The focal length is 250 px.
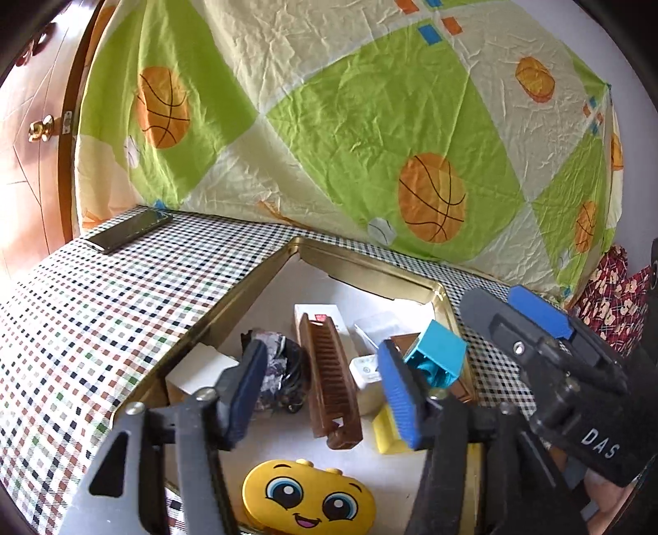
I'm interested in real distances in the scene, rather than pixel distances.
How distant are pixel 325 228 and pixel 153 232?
30.4cm

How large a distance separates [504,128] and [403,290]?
1.268 feet

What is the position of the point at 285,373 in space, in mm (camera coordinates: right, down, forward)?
(-21, 55, 141)

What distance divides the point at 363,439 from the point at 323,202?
37.3cm

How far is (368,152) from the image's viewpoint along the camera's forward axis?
358 mm

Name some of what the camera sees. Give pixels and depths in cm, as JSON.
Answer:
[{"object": "white cube", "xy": [198, 366], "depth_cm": 11.6}, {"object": "gold tin", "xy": [370, 264], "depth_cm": 30.2}, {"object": "brown comb", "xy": [329, 379], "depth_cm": 13.7}, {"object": "yellow smiley case", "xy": [309, 494], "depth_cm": 8.2}, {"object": "phone", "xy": [128, 233], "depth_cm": 29.5}, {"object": "blue block", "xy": [436, 358], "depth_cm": 12.2}]

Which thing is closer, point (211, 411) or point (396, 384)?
point (211, 411)

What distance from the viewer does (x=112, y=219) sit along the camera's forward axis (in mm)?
339

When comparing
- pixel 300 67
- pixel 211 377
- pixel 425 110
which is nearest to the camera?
pixel 211 377

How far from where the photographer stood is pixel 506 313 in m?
0.09

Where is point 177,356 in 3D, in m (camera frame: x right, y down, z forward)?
(-0.083, 0.043, 0.124)

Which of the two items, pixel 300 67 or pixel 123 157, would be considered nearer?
pixel 300 67

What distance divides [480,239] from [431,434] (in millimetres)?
488

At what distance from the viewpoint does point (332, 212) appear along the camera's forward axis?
0.44 m

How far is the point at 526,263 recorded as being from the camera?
17.92 inches

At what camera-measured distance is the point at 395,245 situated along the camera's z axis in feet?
1.54

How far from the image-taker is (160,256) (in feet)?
0.92

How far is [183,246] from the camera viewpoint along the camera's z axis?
31.6 centimetres
